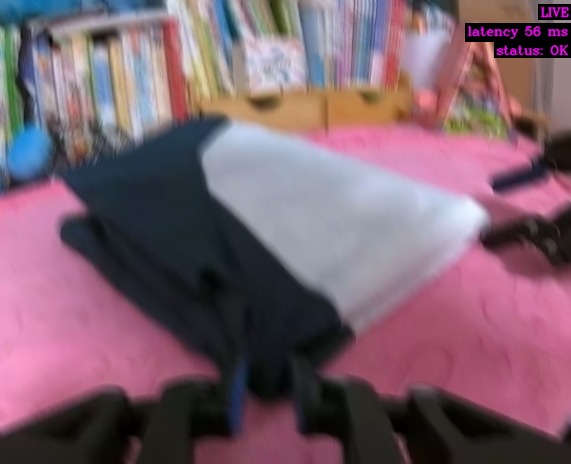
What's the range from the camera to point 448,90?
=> Approx. 66.7 centimetres
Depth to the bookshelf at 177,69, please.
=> Approx. 56.1 centimetres
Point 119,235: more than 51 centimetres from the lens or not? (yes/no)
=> No
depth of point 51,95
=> Approx. 47.9 centimetres
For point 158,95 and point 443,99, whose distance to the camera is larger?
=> Point 443,99
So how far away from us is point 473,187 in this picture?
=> Approx. 46.8 centimetres
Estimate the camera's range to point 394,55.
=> Approx. 80.1 centimetres
